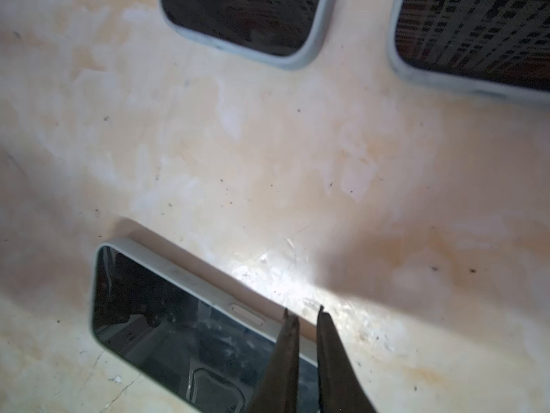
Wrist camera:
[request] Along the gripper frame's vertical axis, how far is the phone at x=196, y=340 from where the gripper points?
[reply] 3.8 cm down
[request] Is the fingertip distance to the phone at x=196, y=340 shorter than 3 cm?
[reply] no
